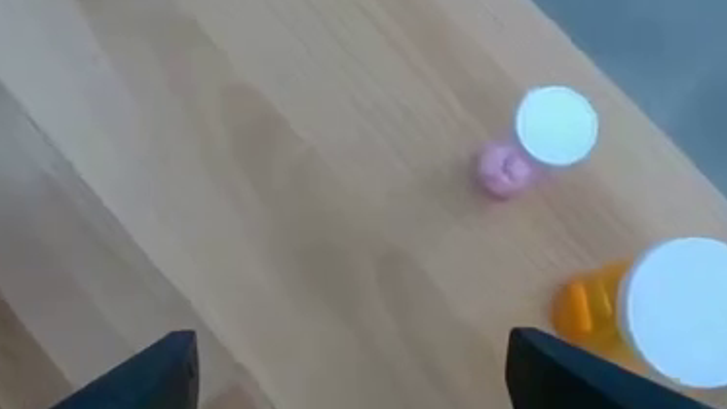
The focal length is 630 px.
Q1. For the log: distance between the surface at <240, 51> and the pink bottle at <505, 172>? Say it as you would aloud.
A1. Twelve centimetres.

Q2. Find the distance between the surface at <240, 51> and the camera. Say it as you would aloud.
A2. Twenty-seven centimetres.

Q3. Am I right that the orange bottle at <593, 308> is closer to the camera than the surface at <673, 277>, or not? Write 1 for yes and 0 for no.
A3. 0

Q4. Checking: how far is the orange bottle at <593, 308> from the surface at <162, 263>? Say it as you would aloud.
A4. Seventeen centimetres.

